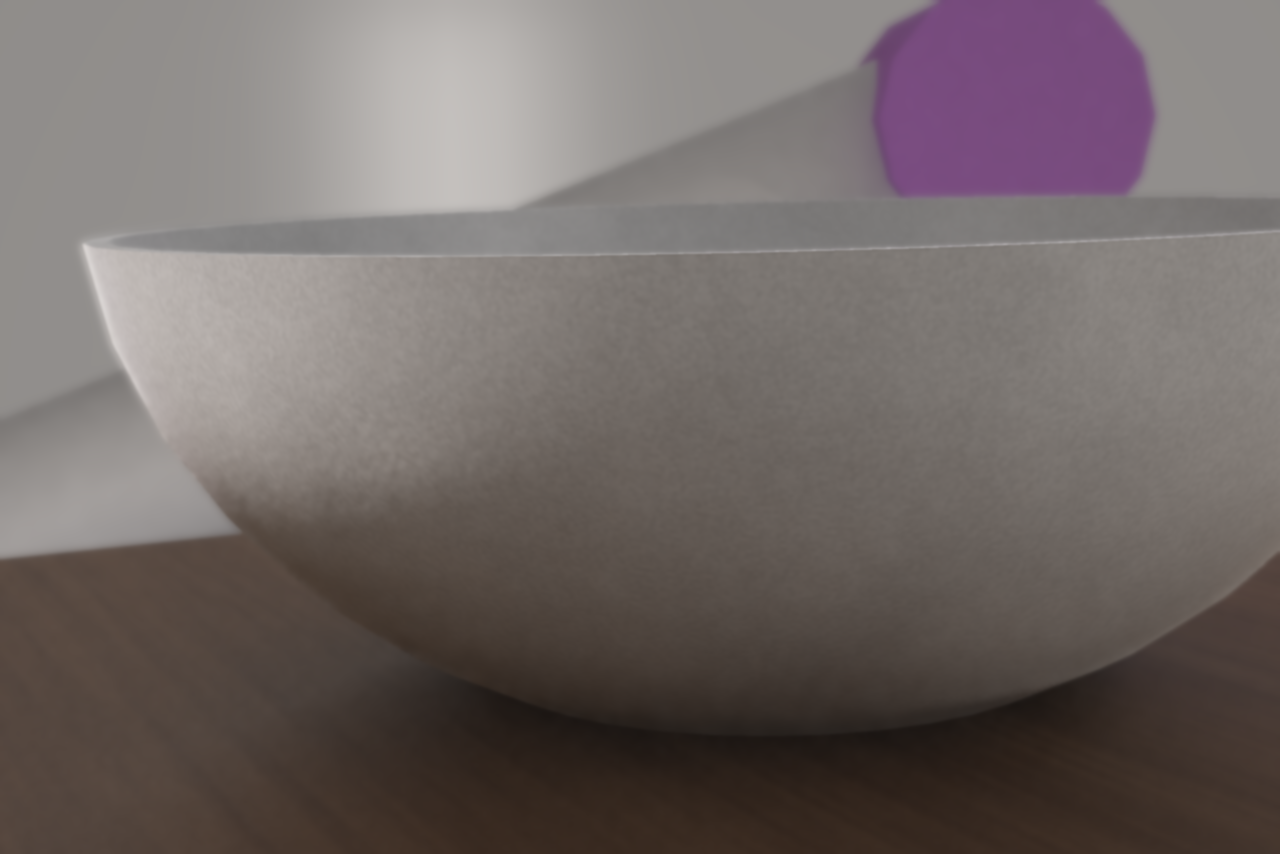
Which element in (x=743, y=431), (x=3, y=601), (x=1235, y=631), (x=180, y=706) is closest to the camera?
(x=743, y=431)

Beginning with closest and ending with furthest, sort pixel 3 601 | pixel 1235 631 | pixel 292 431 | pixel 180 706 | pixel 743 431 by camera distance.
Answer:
pixel 743 431
pixel 292 431
pixel 180 706
pixel 1235 631
pixel 3 601

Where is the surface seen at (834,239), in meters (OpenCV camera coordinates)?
(0.035, -0.034, 0.367)

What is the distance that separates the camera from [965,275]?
194 mm

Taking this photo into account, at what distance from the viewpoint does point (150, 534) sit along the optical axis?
79.8 centimetres

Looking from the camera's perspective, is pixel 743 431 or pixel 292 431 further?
pixel 292 431

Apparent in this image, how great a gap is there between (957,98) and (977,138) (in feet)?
0.054

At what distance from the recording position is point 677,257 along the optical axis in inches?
7.63

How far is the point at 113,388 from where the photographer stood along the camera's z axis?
0.800m

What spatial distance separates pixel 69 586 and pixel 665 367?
0.614 ft

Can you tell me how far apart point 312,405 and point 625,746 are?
2.44 inches

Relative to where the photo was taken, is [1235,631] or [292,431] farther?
[1235,631]

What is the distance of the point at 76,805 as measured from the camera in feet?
0.760

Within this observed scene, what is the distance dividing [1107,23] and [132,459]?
403 mm

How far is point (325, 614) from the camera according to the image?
0.325 m

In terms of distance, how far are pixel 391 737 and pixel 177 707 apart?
0.114ft

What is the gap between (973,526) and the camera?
20.9 centimetres

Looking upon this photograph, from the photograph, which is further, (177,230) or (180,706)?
(177,230)

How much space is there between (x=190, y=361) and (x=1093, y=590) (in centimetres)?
10.3

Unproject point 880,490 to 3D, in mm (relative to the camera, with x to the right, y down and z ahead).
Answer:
(24, 6, 204)

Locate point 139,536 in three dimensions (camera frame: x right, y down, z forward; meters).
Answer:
(-0.195, 0.043, 0.797)

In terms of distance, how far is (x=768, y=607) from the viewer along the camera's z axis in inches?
8.47

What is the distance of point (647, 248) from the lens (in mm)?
368
